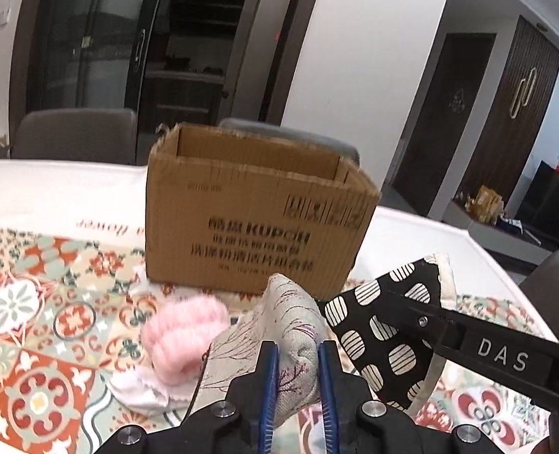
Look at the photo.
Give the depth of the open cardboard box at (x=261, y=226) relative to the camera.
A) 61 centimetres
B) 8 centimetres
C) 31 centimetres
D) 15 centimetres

C

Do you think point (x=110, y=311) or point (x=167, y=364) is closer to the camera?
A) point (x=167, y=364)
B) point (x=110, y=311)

A

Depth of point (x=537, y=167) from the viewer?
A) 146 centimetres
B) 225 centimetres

B

